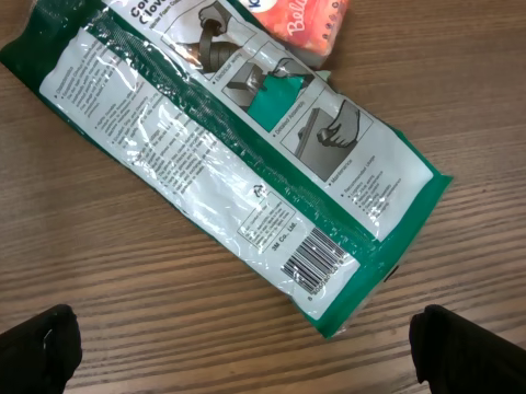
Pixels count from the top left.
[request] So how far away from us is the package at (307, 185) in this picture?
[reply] 22.5 cm.
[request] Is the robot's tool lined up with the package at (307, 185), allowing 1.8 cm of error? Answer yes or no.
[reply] No.
